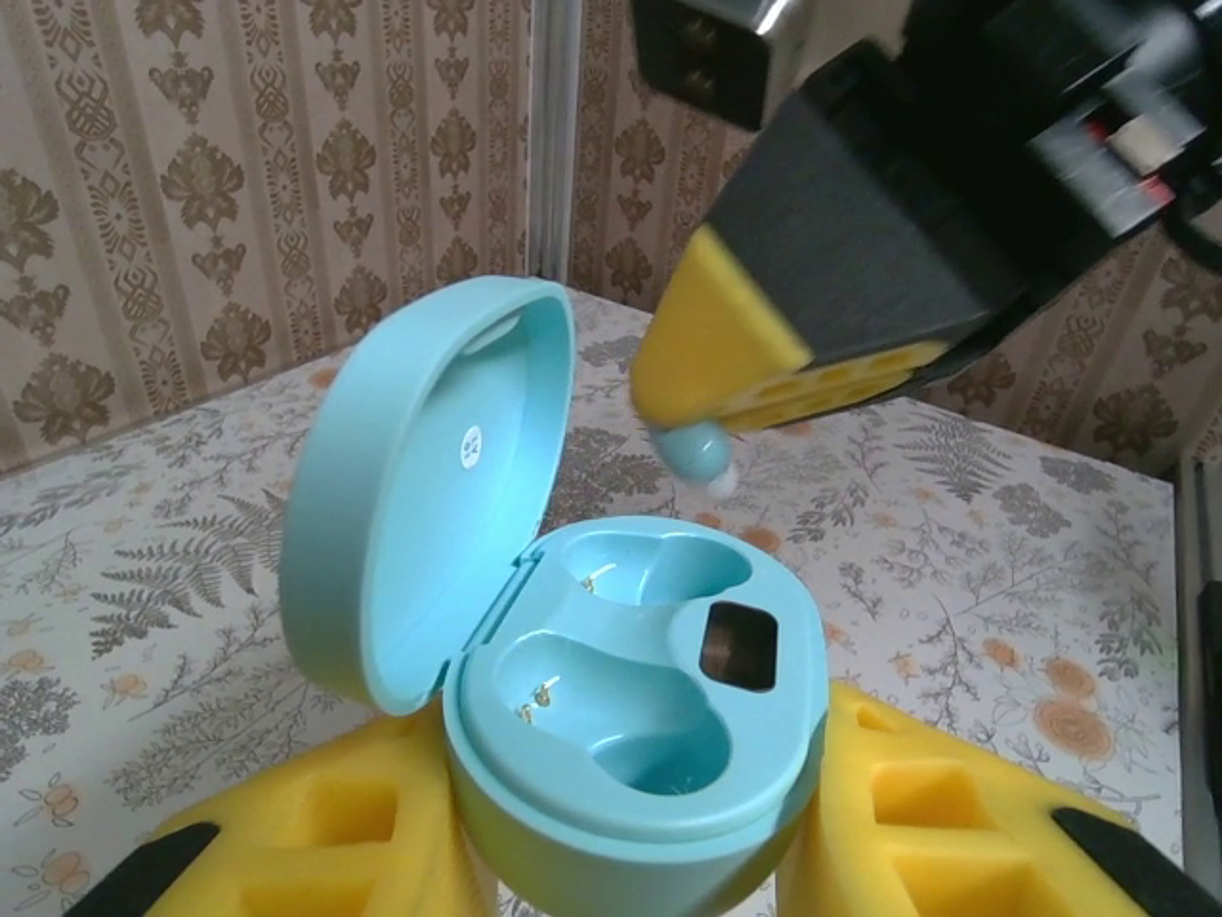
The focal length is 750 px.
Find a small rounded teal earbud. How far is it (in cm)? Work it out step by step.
Location: (697, 455)
Endpoints: (664, 464), (731, 457)
Size in the image = sqrt((731 - 664)^2 + (464 - 457)^2) = 67 px
Actual size ≈ 1.5 cm
Depth = focal length * actual size / size in the image = 750 * 1.5 / 67 = 16.8 cm
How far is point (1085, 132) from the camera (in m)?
0.126
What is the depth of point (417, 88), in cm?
72.7
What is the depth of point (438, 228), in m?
0.817
